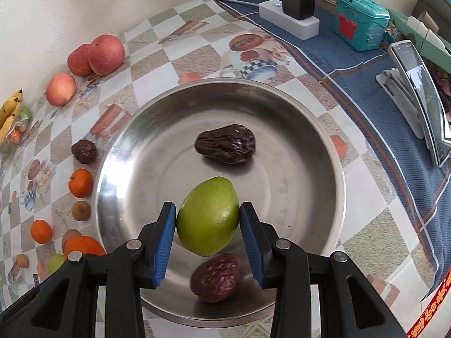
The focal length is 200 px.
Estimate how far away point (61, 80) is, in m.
0.297
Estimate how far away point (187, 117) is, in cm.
22.0
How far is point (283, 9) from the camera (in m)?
0.238
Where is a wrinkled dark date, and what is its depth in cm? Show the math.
Pixel: (230, 143)
Opposite edges: (199, 153), (255, 139)
Size in the image = √((255 − 199)² + (153 − 139)²) = 58 px
Actual size ≈ 5.3 cm
Distance = focal length × actual size / size in the image = 200 × 5.3 / 58 = 18.3 cm
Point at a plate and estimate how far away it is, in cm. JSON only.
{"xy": [291, 180], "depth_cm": 16.9}
